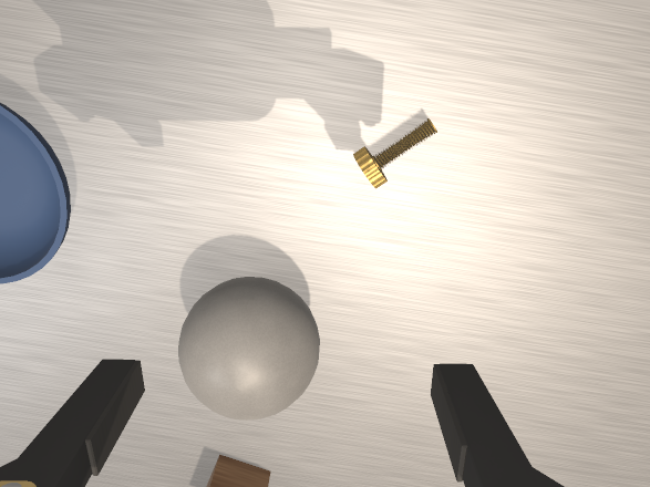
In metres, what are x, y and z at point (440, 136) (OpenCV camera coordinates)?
(0.054, -0.050, 0.221)

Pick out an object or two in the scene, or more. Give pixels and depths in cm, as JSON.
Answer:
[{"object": "cube", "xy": [236, 484], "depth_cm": 28.4}, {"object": "bowl", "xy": [9, 195], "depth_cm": 23.4}, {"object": "ball", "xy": [248, 348], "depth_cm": 19.5}, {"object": "bolt", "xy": [378, 163], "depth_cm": 21.4}]

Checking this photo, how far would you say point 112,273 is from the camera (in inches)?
9.97

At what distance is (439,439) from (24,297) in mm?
253

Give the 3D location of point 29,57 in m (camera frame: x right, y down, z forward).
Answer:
(-0.135, -0.085, 0.214)

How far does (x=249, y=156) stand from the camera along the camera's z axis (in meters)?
0.227

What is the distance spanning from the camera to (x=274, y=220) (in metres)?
0.239

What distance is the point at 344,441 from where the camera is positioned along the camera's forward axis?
0.953 ft

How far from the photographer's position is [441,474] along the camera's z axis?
11.71 inches

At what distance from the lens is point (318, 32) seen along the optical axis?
206mm

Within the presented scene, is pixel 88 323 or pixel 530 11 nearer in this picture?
pixel 530 11

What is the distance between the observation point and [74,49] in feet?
0.695

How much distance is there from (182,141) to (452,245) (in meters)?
0.143

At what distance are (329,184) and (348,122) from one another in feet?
0.101

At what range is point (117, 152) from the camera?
229mm

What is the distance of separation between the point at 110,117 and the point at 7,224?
80 millimetres

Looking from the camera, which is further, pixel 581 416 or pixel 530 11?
pixel 581 416
